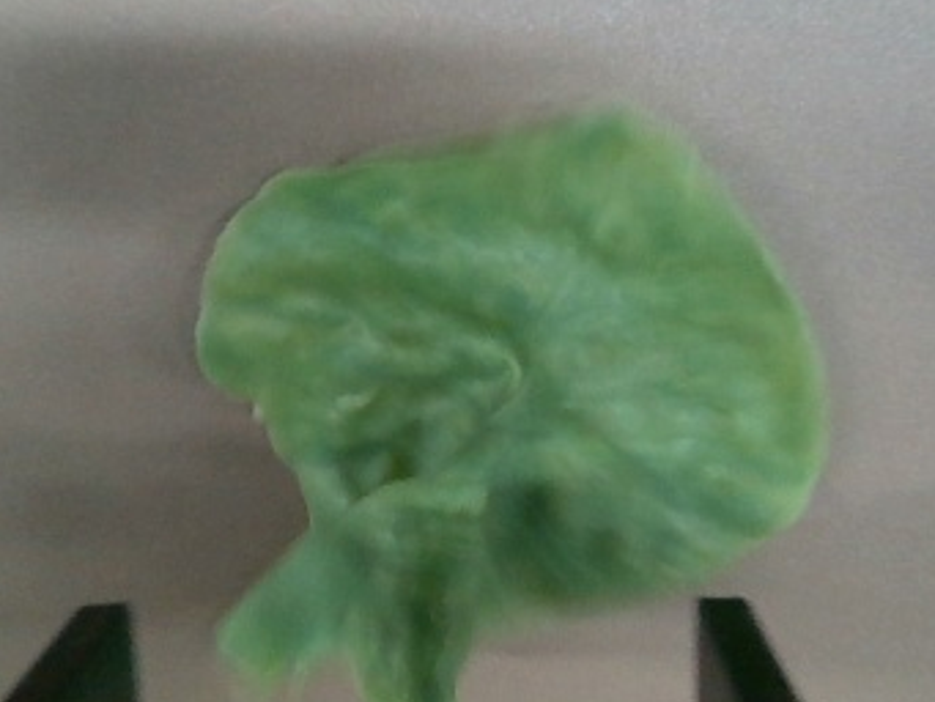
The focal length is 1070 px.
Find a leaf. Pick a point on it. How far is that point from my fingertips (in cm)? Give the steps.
Where the fingertips would meet: at (416, 623), depth ≈ 16.4 cm
Leaf: at (519, 349), depth ≈ 19.3 cm
Ahead = object depth − fingertip depth = 19.3 − 16.4 = 2.9 cm
Right of the fingertips ≈ 1.7 cm
Down from the fingertips ≈ -3.9 cm
Straight-line distance = √(ahead² + right² + down²) = √(2.9² + 1.7² + (-3.9)²) = 5.1 cm
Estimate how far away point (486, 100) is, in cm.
18.5
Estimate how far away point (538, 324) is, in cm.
19.2
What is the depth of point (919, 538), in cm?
20.6
